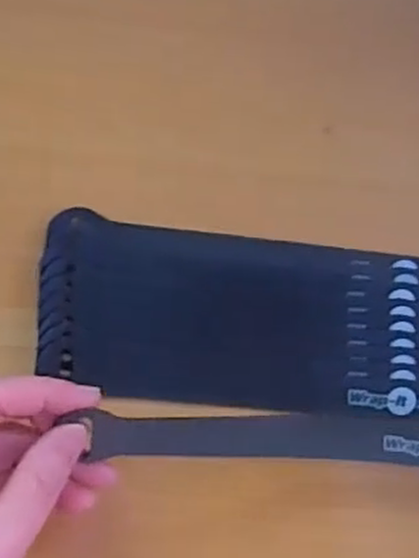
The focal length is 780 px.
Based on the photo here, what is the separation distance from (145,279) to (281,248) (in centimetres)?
6.3

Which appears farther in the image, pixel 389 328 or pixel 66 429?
pixel 389 328

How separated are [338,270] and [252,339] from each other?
5.0cm

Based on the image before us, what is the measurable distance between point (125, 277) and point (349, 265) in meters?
0.100

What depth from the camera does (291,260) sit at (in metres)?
0.352

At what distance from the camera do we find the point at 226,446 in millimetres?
324

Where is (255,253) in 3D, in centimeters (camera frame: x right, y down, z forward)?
(2.1, -1.1, 35.5)

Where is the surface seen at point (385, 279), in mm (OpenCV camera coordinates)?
(79, 0, 345)

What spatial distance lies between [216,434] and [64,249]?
0.338ft

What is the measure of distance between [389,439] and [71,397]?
0.433 feet

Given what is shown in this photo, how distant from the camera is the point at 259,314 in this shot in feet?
1.144

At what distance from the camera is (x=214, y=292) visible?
0.351 m

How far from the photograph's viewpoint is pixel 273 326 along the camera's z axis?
1.140 feet

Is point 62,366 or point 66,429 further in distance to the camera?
point 62,366

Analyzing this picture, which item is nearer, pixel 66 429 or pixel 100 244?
pixel 66 429

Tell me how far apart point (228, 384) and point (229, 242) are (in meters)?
0.065

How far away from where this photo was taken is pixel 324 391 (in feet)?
1.107

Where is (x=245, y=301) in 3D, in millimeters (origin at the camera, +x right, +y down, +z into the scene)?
(17, 10, 350)

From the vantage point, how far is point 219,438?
0.324 m

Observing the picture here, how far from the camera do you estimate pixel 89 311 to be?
340 millimetres

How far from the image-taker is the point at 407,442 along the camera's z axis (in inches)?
12.50
